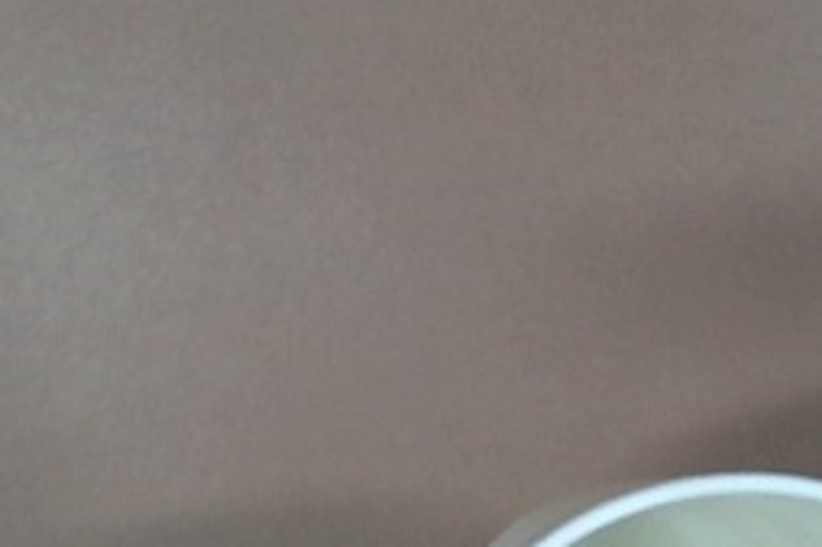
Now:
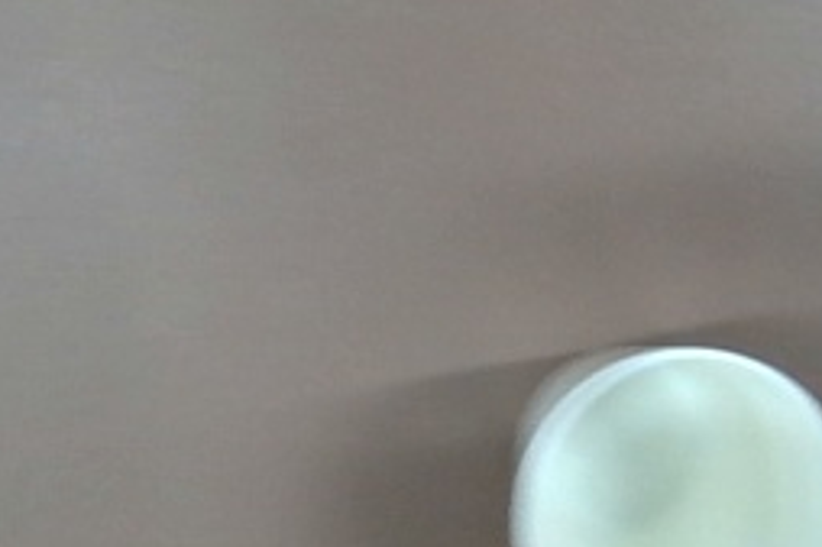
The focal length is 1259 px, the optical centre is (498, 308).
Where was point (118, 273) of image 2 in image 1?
[25, 352]
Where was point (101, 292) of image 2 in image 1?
[6, 376]
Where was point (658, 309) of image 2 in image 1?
[693, 383]
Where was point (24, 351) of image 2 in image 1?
out of view
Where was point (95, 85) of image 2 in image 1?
out of view
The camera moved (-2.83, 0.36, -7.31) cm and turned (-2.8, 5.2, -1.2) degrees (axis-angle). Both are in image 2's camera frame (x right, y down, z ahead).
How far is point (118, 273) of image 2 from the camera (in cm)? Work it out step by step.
Match in image 1: (25, 352)
Lens distortion: small
Without the rotation = (25, 352) rotated by (2.8, -5.2, 1.2) degrees = (-110, 279)
Parallax in x = -110 − 118 = -228 px
Pixels from centre = -110 − 498 = -608 px
Depth = (focal length × move right − pixels from centre × move ahead) ÷ parallax = (1259 × (-2.83) − (-608) × (-7.31)) ÷ (-228) = (-3562.97 − 4444.48) ÷ (-228) = -8007.45 ÷ (-228) = 35.1 cm
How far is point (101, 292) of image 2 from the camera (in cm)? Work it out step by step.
Match in image 1: (6, 376)
Lens distortion: small
Without the rotation = (6, 376) rotated by (2.8, -5.2, 1.2) degrees = (-131, 304)
Parallax in x = -131 − 101 = -232 px
Pixels from centre = -131 − 498 = -629 px
Depth = (focal length × move right − pixels from centre × move ahead) ÷ parallax = (1259 × (-2.83) − (-629) × (-7.31)) ÷ (-232) = (-3562.97 − 4597.99) ÷ (-232) = -8160.96 ÷ (-232) = 35.2 cm
